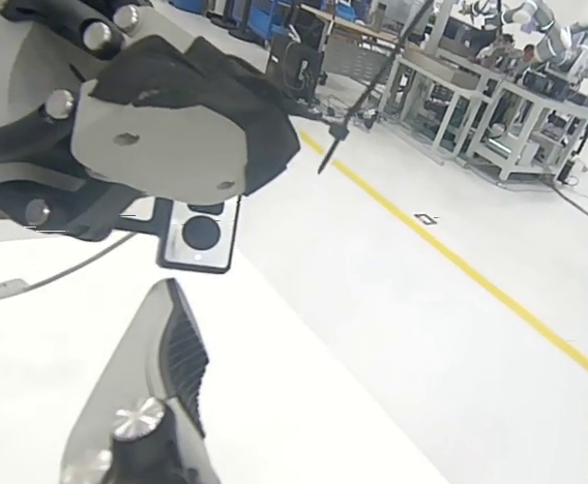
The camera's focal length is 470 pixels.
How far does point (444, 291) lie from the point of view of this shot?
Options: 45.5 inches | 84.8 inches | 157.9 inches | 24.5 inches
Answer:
84.8 inches
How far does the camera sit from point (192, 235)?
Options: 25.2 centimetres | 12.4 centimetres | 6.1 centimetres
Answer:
25.2 centimetres
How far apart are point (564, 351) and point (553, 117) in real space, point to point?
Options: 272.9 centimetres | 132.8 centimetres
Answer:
272.9 centimetres
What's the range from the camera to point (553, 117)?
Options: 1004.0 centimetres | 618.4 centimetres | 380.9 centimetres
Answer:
380.9 centimetres
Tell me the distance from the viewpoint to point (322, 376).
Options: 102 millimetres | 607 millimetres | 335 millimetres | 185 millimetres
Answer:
607 millimetres
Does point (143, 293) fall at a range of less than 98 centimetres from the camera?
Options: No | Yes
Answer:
Yes
